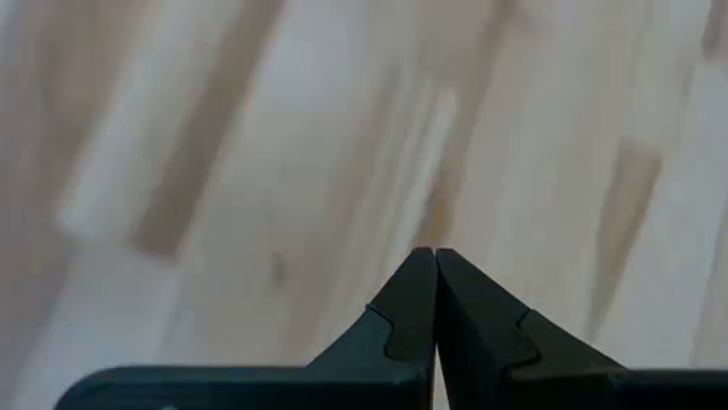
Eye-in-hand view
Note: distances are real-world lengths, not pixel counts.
Q: How far are the spot at [393, 230] and the spot at [116, 287] from each other? Tell me briefly.
A: Somewhere around 10.9 centimeters.
Q: 12 centimeters: is the spot at [204, 317] farther than that from the camera?
A: yep
Q: Identify the one closer to the camera: the spot at [393, 230] or the spot at [698, 306]. Tell me briefly.
A: The spot at [393, 230], by the look of it.
Q: I want to know how far the spot at [3, 214] is from the spot at [587, 34]. Tell me briefly.
A: 27.0 centimeters
